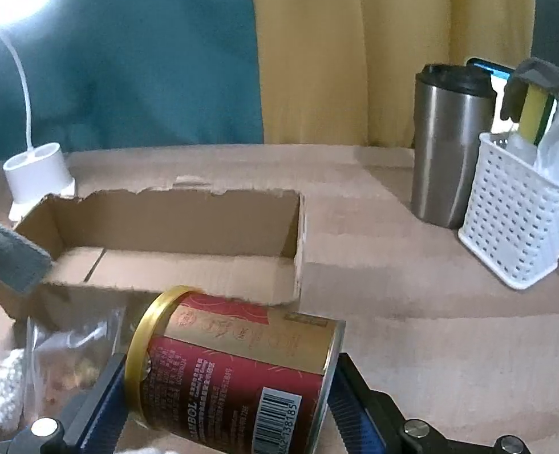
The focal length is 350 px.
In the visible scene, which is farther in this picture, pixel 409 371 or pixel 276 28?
pixel 276 28

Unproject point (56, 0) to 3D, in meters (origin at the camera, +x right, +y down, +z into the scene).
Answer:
(-0.321, -0.368, 0.378)

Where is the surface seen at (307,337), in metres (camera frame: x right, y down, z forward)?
(0.008, 0.030, 0.095)

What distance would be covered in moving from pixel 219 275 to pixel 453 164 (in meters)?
0.249

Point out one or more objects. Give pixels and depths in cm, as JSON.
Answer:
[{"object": "red-and-gold can", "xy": [235, 371], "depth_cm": 8.8}]

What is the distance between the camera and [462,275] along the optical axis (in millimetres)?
297

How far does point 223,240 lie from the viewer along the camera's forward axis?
1.022 ft

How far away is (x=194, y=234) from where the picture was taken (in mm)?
310

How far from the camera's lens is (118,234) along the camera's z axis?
31.7cm

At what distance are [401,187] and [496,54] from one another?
273mm

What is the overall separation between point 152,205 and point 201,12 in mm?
305

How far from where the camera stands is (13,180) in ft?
1.235

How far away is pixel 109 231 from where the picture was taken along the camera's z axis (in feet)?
1.040

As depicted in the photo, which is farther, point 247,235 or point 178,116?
point 178,116

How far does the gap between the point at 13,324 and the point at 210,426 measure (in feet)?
0.898

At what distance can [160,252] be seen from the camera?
323 millimetres

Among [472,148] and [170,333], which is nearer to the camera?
[170,333]

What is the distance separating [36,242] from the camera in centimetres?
28.2
